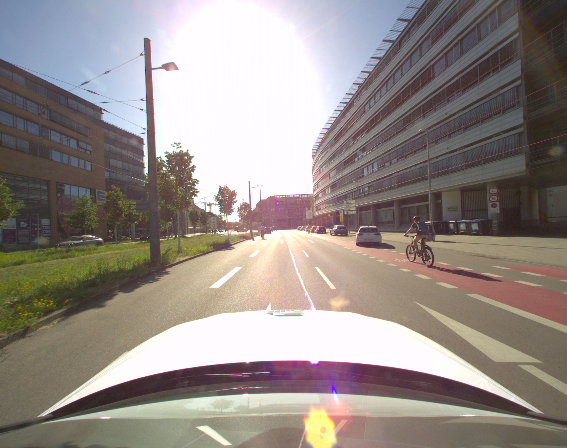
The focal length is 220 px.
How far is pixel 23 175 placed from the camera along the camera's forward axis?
32.0m

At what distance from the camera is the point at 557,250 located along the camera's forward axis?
970 cm

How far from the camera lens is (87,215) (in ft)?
110

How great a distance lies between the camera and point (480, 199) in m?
22.7

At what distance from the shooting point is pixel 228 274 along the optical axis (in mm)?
7306

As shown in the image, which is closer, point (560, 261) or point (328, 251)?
point (560, 261)

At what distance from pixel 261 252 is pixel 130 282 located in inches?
300

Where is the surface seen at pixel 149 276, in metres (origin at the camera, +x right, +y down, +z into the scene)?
(-4.39, 1.70, 7.27)

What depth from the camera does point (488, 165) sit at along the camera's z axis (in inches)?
700

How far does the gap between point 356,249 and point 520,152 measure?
13.9 meters

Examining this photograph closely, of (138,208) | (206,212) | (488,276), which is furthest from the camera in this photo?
(206,212)

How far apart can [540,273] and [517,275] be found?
926mm

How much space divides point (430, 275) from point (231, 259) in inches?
314

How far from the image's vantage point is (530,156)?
1532 cm

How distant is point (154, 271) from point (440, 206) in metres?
26.9

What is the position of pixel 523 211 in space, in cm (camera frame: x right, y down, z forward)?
(2322, -119, 2172)

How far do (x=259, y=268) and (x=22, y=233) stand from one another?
142ft

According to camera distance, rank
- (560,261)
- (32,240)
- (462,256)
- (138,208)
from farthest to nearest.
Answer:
(138,208), (32,240), (462,256), (560,261)

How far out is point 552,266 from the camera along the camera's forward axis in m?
7.32

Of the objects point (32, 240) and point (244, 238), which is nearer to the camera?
point (244, 238)

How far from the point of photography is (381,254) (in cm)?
1133

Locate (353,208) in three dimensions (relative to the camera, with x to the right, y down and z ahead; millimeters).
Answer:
(11276, -2399, 36211)

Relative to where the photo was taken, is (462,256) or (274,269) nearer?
(274,269)
